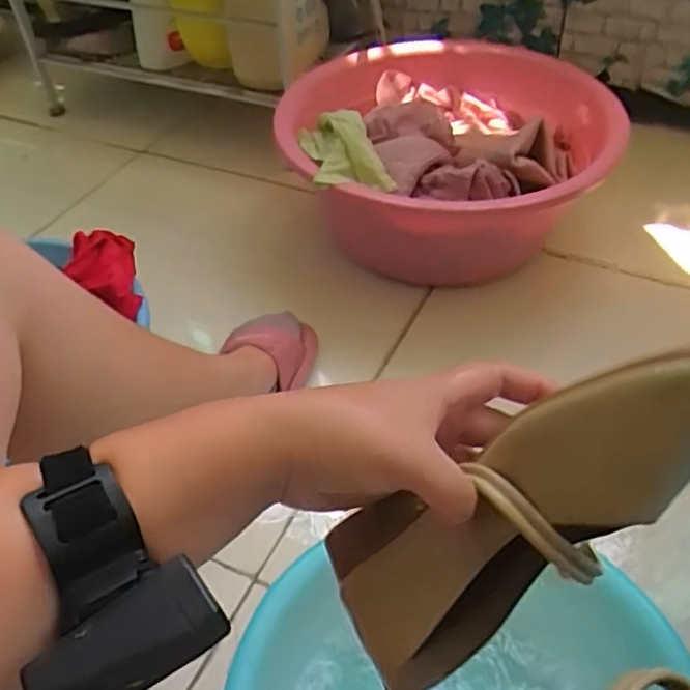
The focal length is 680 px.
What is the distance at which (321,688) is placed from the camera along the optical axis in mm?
540

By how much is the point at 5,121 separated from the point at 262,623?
1111 millimetres

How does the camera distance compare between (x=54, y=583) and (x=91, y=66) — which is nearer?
(x=54, y=583)

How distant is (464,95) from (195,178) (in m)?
0.451

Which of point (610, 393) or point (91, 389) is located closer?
point (610, 393)

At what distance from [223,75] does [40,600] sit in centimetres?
103.0

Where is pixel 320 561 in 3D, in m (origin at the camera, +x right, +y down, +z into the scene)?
(-0.020, 0.177, 0.556)

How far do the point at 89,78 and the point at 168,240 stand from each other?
39.4 centimetres

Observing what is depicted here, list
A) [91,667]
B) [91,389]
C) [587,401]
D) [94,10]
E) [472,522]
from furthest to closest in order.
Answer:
[94,10] > [91,389] > [472,522] > [587,401] > [91,667]

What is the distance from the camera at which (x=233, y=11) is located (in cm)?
101.8

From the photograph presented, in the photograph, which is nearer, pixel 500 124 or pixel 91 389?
pixel 91 389

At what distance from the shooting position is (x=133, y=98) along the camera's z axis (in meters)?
1.175

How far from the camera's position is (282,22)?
94.4 centimetres

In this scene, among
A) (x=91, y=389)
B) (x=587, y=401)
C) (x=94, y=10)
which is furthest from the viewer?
(x=94, y=10)

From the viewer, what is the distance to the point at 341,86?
3.147 ft

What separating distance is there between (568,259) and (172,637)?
80.1cm

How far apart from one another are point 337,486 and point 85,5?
1080mm

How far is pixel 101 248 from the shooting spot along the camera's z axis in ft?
2.259

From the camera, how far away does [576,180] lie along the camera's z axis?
0.756 metres

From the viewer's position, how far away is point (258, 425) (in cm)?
30.7

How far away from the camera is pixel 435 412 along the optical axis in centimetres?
32.7

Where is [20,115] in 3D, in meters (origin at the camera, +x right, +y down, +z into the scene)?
(-0.602, -0.426, 1.261)

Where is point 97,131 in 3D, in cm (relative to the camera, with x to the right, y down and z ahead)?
(-44.3, -38.4, 122.0)
